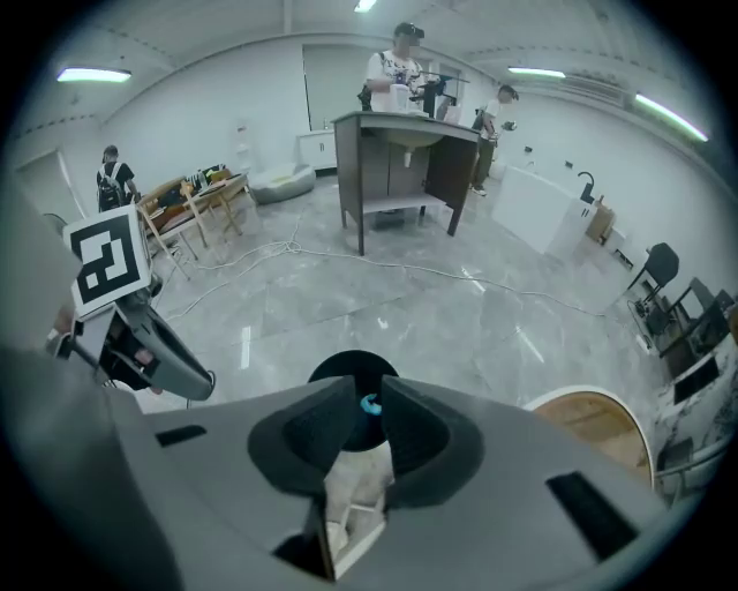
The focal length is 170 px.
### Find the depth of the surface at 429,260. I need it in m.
1.004 meters

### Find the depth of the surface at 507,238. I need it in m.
1.230 meters

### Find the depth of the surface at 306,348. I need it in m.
0.651 meters

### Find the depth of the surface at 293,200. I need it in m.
1.838 meters

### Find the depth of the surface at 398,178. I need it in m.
1.158 meters

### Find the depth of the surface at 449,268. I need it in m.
0.954 meters

